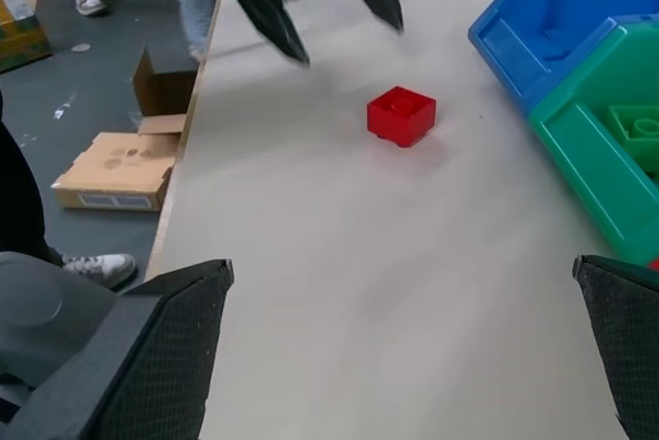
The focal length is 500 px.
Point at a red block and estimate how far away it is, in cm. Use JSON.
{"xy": [399, 115], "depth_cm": 29.2}
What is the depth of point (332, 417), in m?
0.182
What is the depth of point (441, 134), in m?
0.311
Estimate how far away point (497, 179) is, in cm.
27.6
